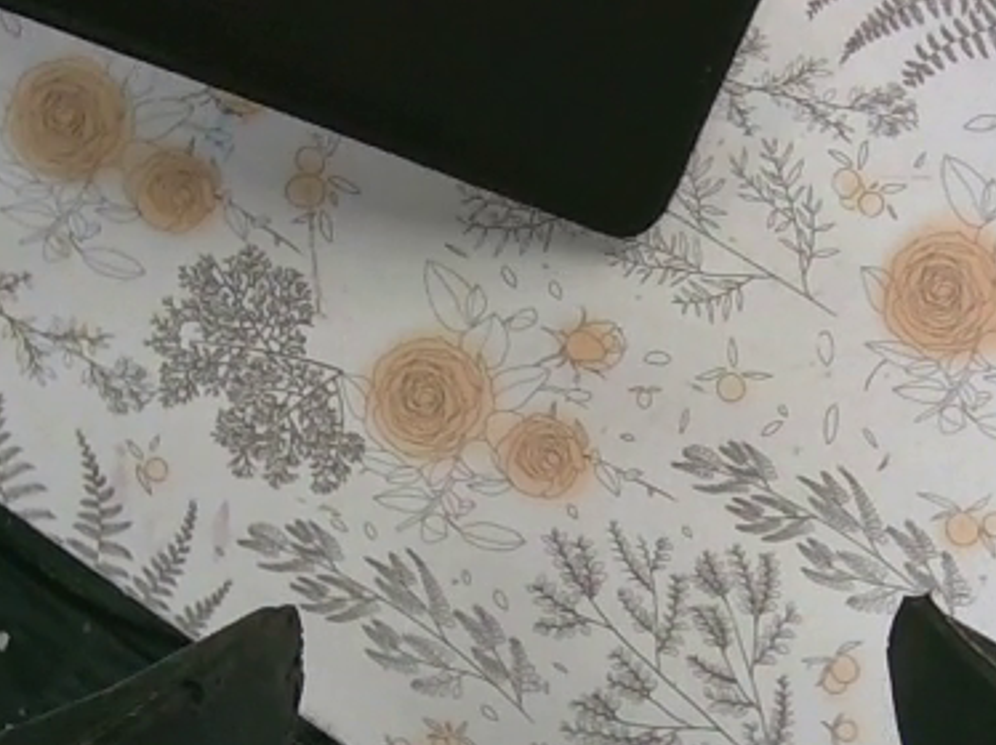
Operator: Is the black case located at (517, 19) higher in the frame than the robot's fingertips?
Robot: yes
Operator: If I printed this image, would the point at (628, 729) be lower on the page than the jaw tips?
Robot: yes
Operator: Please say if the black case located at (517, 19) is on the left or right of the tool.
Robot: left
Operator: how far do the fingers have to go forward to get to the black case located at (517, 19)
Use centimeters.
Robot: 18.0
